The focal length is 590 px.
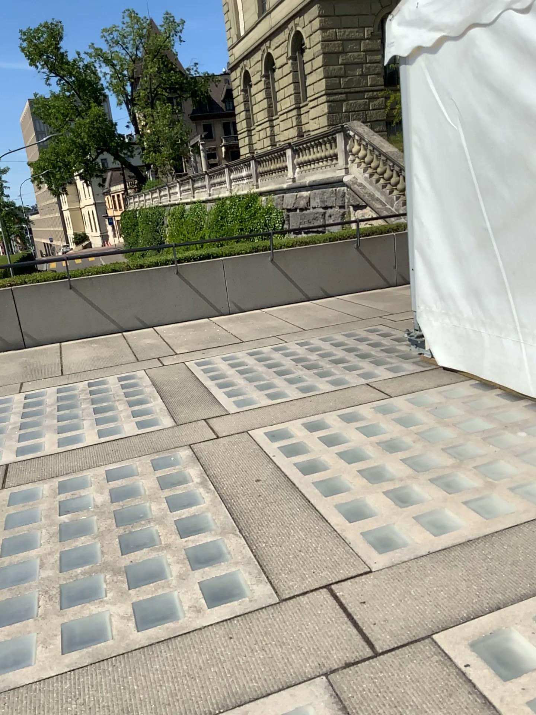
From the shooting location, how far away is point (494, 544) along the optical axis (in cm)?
244

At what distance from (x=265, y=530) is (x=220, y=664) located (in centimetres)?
75

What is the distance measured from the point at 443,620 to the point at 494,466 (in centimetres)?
128

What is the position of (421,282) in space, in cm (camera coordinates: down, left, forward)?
(-56, -128, 489)

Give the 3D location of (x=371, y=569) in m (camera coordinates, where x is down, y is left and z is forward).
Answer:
(0.87, -0.41, 2.35)

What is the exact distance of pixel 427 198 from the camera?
15.5 ft

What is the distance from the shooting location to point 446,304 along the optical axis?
463 cm

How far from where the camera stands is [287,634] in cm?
206

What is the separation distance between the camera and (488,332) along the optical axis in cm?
420

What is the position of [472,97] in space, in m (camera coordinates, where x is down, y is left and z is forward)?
(-1.64, -1.34, 3.86)

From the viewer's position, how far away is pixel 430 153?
462cm

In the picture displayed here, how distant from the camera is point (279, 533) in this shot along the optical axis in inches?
105

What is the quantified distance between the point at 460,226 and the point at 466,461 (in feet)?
6.06

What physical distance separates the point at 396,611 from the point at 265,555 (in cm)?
61

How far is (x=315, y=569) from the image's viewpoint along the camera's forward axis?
2.39 metres

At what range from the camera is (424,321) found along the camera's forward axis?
16.2 ft
